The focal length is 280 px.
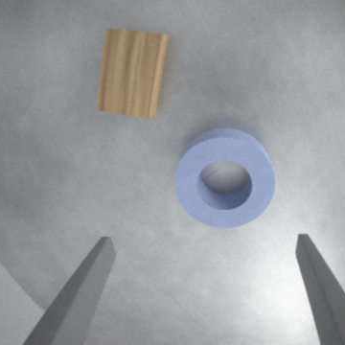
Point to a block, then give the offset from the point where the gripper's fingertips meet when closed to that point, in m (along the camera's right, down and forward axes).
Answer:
(130, 72), offset (-0.035, -0.083, 0.036)

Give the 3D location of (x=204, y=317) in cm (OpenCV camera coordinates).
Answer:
(2.6, 13.8, 23.6)

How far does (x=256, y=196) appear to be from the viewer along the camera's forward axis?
15.4 cm

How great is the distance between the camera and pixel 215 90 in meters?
0.15

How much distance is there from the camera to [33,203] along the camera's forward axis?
0.712 ft

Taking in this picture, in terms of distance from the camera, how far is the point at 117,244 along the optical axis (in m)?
0.21

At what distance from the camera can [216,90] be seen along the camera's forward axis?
15.2 centimetres

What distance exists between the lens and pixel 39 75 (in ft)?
0.56

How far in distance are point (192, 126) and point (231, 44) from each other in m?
0.05

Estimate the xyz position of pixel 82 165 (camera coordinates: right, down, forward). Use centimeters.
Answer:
(-6.5, -0.5, 19.1)

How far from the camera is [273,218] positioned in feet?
0.58

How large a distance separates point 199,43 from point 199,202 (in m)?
0.09

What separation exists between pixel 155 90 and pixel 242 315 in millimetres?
208

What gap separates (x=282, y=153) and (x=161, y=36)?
0.10 meters

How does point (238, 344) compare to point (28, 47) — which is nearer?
point (28, 47)

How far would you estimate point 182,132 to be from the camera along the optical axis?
0.547 feet
